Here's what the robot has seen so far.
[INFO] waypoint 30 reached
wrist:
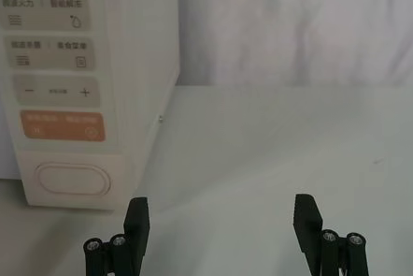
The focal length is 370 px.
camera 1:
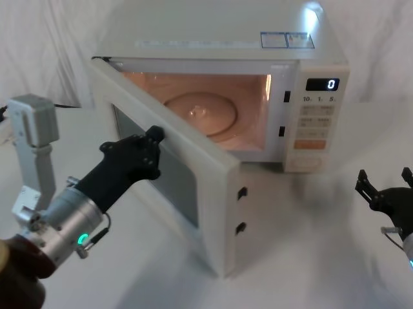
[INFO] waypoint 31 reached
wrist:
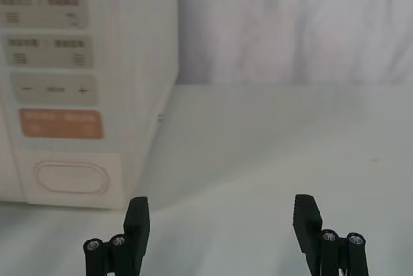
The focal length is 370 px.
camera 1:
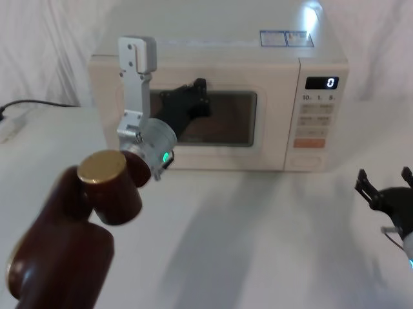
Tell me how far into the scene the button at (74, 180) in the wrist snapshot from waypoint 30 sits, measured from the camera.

27.3 centimeters.

